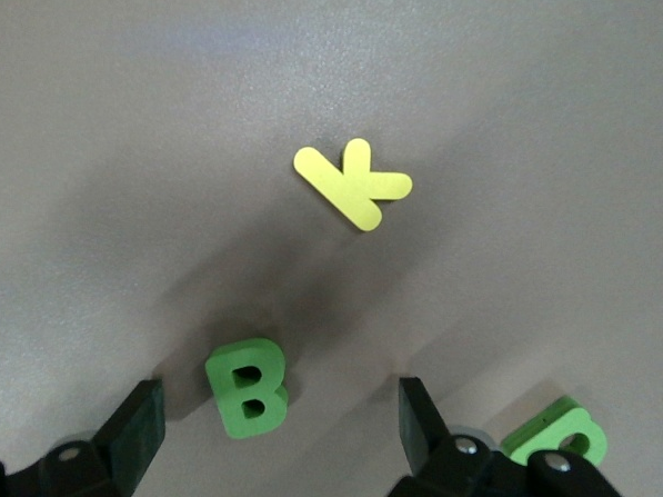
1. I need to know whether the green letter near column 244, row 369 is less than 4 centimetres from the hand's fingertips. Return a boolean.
true
